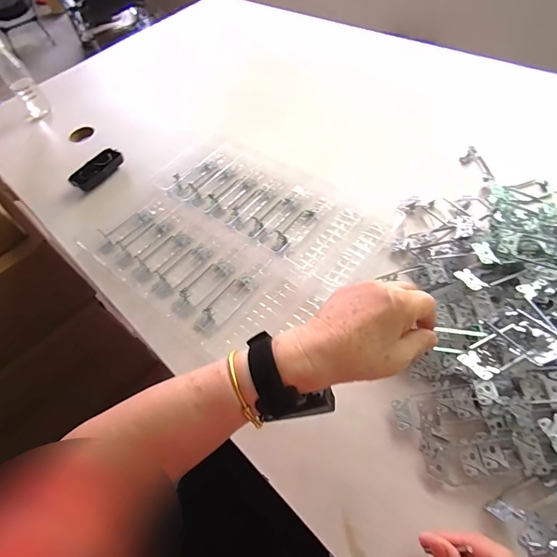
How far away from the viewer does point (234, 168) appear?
26.12 inches

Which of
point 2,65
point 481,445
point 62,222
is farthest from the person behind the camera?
point 2,65

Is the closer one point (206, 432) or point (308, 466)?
point (206, 432)

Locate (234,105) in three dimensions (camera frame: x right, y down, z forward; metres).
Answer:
(-0.104, -0.406, 0.848)

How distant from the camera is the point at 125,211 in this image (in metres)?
0.659

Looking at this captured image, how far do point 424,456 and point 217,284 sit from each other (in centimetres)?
33.6

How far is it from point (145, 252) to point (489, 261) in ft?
1.617

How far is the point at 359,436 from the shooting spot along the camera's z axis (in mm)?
397

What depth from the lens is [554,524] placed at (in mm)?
328

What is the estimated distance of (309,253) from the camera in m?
0.549

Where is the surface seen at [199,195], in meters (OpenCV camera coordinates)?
(-0.137, -0.144, 0.627)

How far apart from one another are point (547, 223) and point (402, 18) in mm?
1386

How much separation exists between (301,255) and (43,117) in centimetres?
76.8

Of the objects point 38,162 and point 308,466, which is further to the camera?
point 38,162

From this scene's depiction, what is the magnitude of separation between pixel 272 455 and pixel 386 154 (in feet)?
1.984

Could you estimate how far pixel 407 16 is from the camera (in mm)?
1424

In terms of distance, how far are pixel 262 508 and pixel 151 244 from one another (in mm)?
471

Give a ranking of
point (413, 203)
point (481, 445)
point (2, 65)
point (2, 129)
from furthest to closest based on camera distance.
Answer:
point (2, 129)
point (2, 65)
point (413, 203)
point (481, 445)

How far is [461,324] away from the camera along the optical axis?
42.7 centimetres

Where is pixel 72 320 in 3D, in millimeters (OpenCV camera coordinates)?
(-545, 110, 953)

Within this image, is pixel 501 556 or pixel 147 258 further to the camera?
pixel 147 258

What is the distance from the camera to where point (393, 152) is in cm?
74.6

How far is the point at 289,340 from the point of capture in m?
0.290
